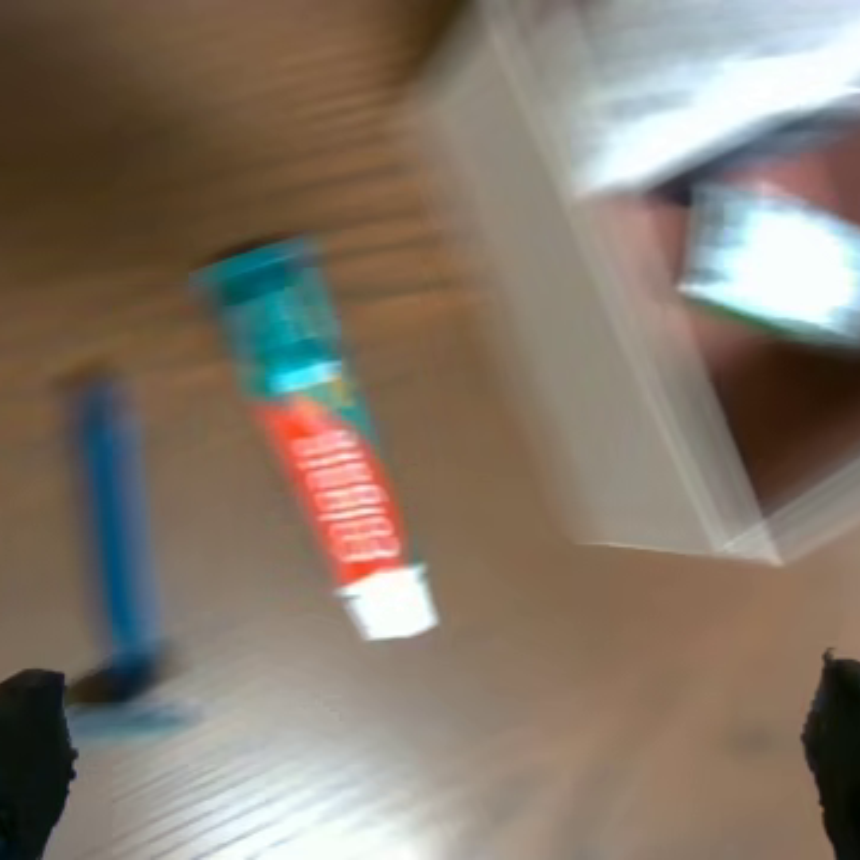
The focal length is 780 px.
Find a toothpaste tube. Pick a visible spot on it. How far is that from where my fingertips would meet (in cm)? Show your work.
Where the fingertips would meet: pixel (415, 706), depth ≈ 9.5 cm
Toothpaste tube: pixel (266, 290), depth ≈ 27.1 cm
Forward = object depth - fingertip depth = 27.1 - 9.5 = 17.6 cm
Right of the fingertips ≈ -5.4 cm
Down from the fingertips ≈ -8.3 cm
Distance = √(forward² + right² + down²) = √(17.6² + (-5.4)² + (-8.3)²) = 20.2 cm
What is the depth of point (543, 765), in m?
0.302
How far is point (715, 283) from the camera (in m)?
0.330
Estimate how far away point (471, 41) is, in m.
0.267
